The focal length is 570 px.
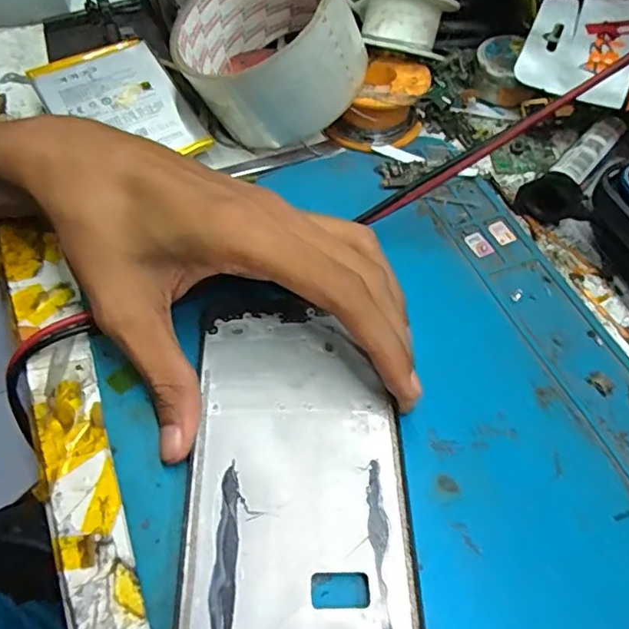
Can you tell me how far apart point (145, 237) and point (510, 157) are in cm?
19.9

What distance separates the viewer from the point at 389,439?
0.662ft

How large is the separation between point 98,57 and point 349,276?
20.1cm

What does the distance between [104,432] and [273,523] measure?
0.070 m

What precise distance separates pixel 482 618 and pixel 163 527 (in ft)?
0.338

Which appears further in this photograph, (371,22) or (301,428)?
(371,22)

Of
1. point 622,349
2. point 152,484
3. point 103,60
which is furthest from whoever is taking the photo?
point 103,60

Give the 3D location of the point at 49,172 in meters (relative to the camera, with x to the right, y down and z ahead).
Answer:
(-0.094, -0.050, 0.195)

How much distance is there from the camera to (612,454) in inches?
8.22

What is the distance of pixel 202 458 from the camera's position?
0.639 feet

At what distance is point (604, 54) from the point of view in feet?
0.904

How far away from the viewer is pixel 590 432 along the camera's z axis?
0.212 m

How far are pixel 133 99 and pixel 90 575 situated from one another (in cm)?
21.6

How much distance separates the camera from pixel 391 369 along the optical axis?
0.622 ft

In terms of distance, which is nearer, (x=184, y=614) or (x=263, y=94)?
(x=184, y=614)

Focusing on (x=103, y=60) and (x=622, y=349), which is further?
(x=103, y=60)

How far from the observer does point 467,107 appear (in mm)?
311

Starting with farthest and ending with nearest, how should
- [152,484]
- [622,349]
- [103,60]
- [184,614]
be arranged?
1. [103,60]
2. [622,349]
3. [152,484]
4. [184,614]

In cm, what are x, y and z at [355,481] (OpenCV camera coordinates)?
(1.4, 5.6, 19.2)

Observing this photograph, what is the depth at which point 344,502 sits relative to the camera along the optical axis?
0.188 metres

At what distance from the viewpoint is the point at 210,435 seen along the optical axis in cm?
19.9

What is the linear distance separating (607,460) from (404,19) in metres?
0.221

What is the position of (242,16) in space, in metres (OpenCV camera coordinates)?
(-0.038, -0.156, 0.289)
